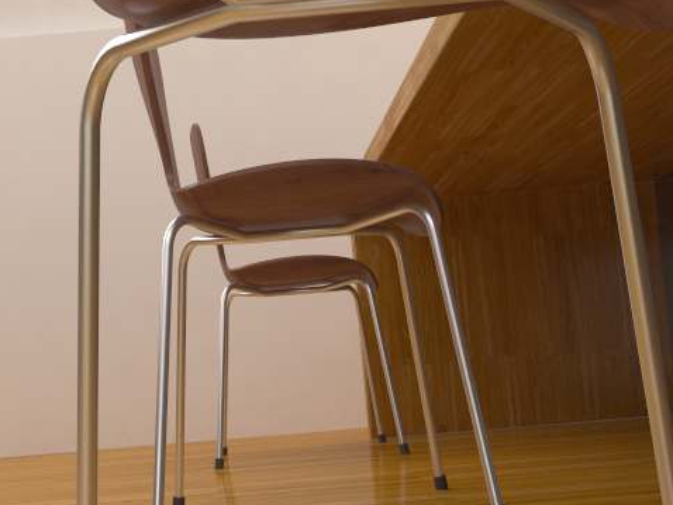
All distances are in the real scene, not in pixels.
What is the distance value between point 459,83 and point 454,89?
1.3 inches

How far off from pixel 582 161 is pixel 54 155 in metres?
1.61

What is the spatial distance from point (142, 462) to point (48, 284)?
0.92 metres

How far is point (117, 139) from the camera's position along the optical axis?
11.7ft

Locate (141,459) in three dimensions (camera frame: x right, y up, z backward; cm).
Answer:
(-46, -48, -288)

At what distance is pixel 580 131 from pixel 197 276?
60.7 inches

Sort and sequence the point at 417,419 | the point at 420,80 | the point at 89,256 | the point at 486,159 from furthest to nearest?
the point at 417,419 > the point at 486,159 > the point at 420,80 > the point at 89,256

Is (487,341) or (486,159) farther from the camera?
(487,341)

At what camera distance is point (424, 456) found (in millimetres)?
2318

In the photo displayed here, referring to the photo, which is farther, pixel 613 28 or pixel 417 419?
pixel 417 419

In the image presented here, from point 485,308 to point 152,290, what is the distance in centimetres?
102

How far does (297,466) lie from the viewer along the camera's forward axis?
2309 millimetres

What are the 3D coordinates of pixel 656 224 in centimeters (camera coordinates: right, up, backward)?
(76, 7, -305)

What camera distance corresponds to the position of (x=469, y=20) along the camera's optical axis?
4.77 ft

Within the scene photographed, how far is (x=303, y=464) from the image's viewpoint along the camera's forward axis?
233 centimetres

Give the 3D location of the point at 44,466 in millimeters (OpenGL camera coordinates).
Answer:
(-691, -507, -2897)

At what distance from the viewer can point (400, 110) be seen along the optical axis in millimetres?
1995

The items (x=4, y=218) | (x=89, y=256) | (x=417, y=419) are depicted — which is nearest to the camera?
(x=89, y=256)

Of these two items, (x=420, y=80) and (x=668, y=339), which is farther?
(x=668, y=339)

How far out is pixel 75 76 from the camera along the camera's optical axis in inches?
141

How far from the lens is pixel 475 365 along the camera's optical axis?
2.99m

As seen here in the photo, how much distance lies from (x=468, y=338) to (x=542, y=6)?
2.41 m

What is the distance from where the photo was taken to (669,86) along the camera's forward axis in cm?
195
